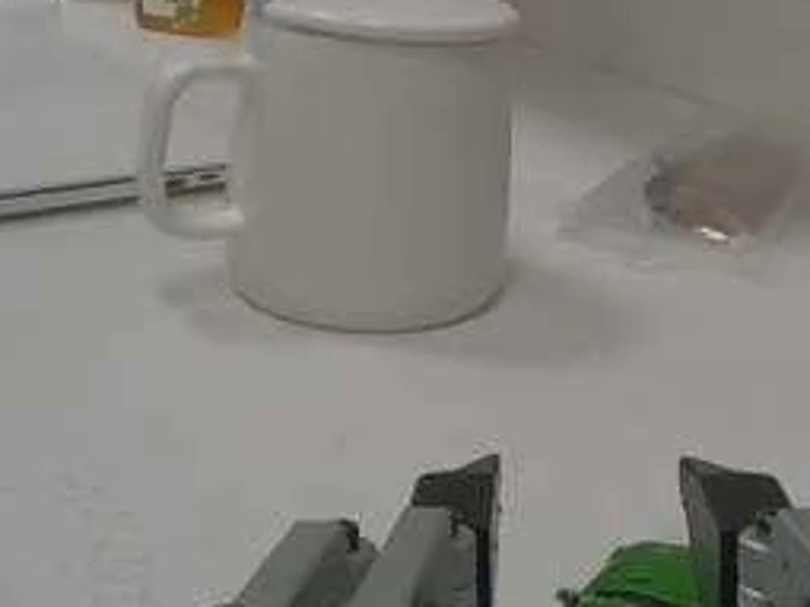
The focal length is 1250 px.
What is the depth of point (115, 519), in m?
0.28
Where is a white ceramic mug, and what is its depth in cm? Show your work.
Pixel: (363, 220)
Endpoints: (142, 142), (510, 160)
Span in the image = √((510 - 142)² + (160 - 142)²) = 368 px
Real span ≈ 11.2 cm
Depth = focal length · real span / span in the image = 1250 · 11.2 / 368 = 38.0 cm
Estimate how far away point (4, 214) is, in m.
0.45
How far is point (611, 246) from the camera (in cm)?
47.8
